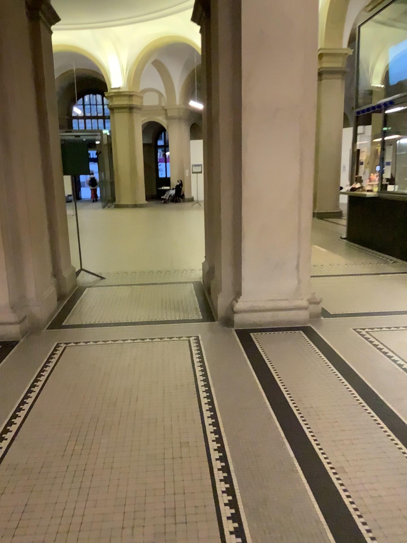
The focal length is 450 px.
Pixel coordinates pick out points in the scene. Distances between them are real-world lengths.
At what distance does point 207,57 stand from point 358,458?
3.71 meters

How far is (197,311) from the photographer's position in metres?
4.61

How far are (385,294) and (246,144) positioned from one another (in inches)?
93.1

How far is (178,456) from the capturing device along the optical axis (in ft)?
7.49

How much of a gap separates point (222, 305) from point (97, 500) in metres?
2.52

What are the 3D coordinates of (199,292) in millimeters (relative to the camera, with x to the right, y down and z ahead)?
(-37, 300, 4984)

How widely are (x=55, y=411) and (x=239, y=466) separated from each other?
1209 millimetres

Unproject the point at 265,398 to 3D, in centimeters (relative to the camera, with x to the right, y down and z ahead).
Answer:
(39, 84, 284)

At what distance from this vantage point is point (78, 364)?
134 inches

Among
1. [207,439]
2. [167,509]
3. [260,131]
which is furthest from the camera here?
[260,131]

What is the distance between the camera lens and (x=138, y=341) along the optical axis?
3857 mm

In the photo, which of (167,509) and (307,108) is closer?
(167,509)

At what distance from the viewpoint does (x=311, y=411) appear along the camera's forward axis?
8.77ft

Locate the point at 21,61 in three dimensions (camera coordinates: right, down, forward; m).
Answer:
(-1.62, -1.82, 4.03)

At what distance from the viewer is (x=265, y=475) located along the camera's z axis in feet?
6.97

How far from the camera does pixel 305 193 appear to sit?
4219 mm

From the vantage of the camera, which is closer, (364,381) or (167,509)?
(167,509)

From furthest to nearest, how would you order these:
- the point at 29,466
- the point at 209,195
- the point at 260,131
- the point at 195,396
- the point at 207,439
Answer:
the point at 209,195, the point at 260,131, the point at 195,396, the point at 207,439, the point at 29,466

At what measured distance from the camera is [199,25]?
4.46m

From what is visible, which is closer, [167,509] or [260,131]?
[167,509]

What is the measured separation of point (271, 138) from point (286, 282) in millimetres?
1319

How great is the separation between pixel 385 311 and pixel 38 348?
129 inches

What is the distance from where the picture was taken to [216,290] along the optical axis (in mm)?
4633
